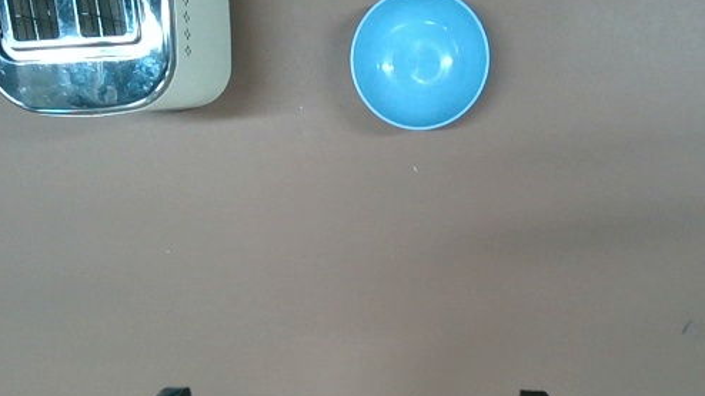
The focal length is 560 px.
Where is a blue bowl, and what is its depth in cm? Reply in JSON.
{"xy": [421, 49], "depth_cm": 56.6}
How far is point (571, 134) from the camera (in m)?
0.602
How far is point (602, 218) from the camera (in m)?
0.620
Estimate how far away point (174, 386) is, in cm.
67.1
